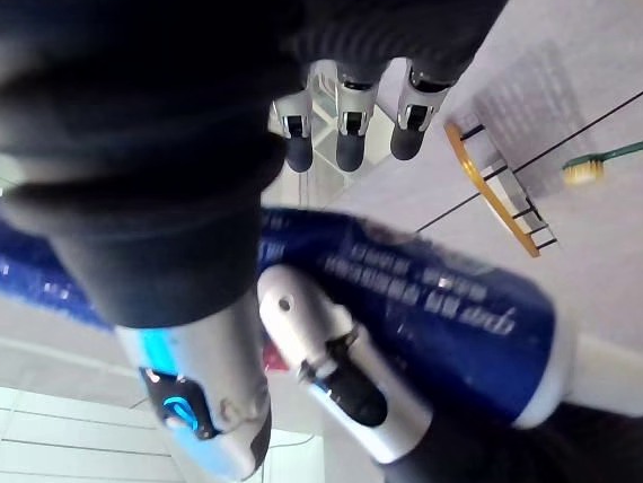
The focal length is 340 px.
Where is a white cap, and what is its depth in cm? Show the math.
Pixel: (614, 378)
Opposite edges: (608, 410), (621, 348)
Size in pixels = √((621 − 608)² + (410 − 348)²) = 63 px
Actual size ≈ 1.5 cm
Distance from the camera = focal length × actual size ÷ size in pixels = 340 × 1.5 ÷ 63 = 8.1 cm
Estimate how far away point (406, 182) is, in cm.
61.7
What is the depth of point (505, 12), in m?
0.44
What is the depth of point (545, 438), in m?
0.08
